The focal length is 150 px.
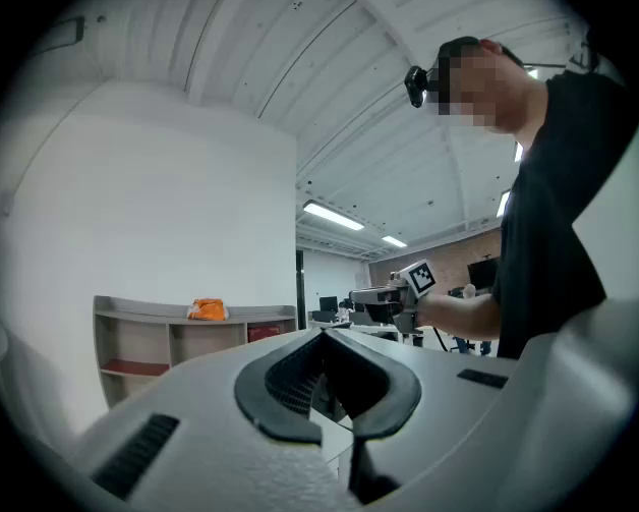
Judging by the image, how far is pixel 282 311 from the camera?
847 millimetres

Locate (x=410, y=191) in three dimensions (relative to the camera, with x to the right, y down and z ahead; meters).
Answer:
(1.556, -1.094, 2.286)

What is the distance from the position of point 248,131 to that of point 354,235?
132.72 inches

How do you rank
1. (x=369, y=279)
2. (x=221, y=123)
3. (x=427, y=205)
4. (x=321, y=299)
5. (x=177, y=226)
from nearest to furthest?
(x=177, y=226), (x=221, y=123), (x=427, y=205), (x=321, y=299), (x=369, y=279)

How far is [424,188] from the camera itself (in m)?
2.181

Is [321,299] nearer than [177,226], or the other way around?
[177,226]

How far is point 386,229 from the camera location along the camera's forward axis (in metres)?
3.764

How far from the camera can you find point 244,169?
0.898 meters

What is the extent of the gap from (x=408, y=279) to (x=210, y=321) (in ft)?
2.264

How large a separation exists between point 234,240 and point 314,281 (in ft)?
11.718

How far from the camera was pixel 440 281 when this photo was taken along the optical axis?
13.338ft

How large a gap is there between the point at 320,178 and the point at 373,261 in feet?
13.478

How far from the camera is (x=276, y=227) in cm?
96.8

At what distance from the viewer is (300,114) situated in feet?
3.662

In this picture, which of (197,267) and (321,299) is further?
(321,299)

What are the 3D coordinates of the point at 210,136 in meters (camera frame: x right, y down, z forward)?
(-0.748, -0.809, 0.754)

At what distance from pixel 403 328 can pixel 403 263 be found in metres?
5.323

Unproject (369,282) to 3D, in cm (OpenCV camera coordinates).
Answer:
(182.7, 96.7, 539.8)

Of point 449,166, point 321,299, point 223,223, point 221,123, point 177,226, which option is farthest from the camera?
point 321,299

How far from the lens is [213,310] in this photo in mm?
552

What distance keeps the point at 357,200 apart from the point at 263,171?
1908mm

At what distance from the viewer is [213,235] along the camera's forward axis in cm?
70.0

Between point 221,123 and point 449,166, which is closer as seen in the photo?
point 221,123
